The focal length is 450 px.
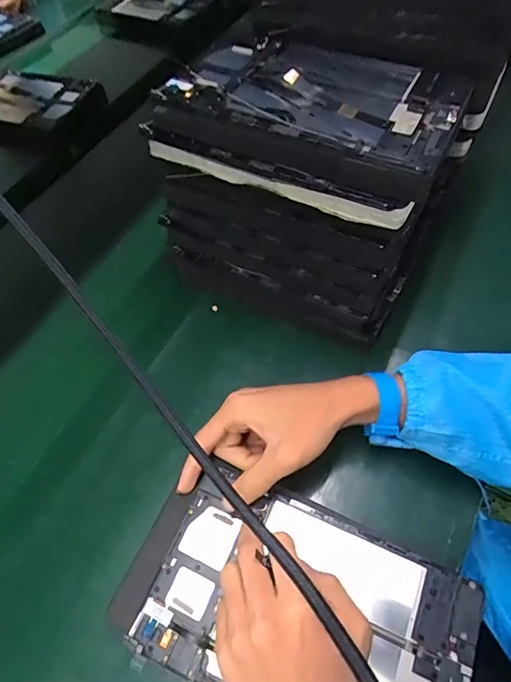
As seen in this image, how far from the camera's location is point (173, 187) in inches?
18.36

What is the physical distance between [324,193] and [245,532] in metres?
0.27

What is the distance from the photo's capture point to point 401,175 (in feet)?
1.06

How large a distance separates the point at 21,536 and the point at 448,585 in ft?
1.19

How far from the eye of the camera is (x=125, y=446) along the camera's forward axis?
0.45m

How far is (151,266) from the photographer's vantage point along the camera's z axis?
54.7 centimetres

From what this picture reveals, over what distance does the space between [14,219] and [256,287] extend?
1.097 ft

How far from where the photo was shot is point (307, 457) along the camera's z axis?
1.192ft

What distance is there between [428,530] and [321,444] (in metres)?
0.13

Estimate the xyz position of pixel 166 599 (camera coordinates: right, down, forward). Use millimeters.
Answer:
(-71, 209, 362)

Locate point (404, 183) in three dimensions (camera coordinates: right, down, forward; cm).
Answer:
(10.9, -11.5, 32.8)

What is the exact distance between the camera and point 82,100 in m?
0.74

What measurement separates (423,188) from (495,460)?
232 mm

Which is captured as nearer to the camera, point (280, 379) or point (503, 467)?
point (503, 467)

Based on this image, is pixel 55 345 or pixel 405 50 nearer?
pixel 405 50

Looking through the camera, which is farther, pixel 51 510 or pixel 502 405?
pixel 51 510

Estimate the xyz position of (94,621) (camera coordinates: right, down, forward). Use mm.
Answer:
(-133, 232, 372)

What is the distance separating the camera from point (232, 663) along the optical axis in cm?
29.7

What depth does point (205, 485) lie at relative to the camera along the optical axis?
0.40 metres

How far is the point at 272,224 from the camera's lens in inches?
16.88

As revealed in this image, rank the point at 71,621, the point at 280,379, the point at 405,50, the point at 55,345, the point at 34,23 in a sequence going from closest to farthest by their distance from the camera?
1. the point at 71,621
2. the point at 405,50
3. the point at 280,379
4. the point at 55,345
5. the point at 34,23

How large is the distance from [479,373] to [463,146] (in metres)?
0.23

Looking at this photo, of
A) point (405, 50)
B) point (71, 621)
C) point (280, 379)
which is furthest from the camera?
point (280, 379)
